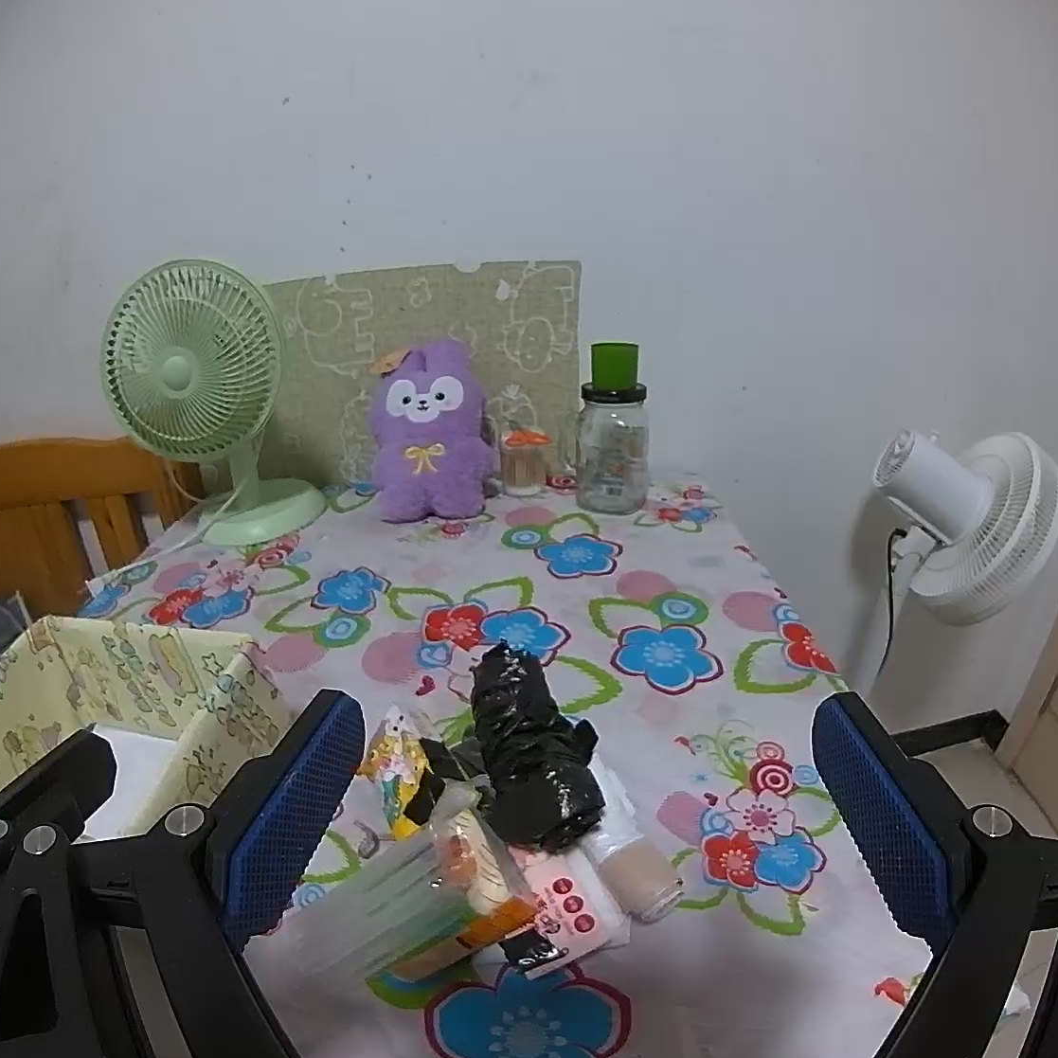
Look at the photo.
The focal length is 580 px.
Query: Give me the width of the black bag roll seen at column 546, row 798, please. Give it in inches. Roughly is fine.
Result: About 2 in.
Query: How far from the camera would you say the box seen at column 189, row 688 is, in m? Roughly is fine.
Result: About 0.27 m.
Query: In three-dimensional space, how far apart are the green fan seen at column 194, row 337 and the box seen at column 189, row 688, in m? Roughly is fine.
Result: About 0.36 m.
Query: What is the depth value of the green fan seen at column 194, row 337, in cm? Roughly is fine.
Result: About 45 cm.
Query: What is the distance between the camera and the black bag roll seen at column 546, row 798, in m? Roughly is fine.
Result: About 0.22 m.
